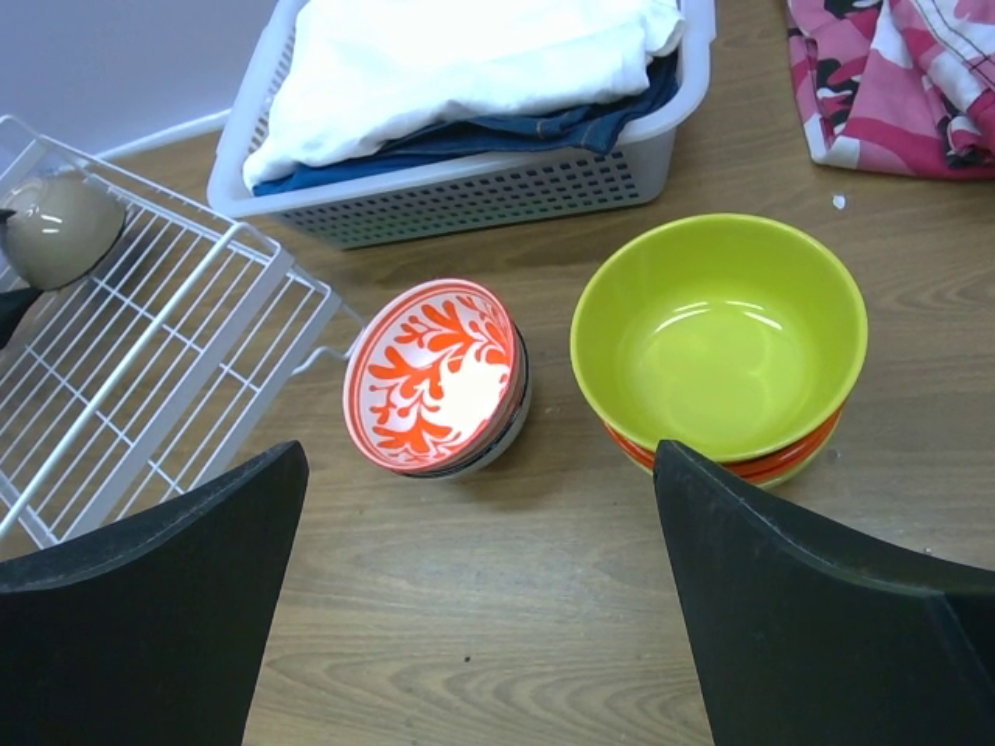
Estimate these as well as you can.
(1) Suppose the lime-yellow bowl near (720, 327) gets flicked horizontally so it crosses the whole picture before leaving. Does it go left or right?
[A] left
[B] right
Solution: [A]
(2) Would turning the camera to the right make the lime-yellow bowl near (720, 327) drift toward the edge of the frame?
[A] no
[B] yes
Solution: [A]
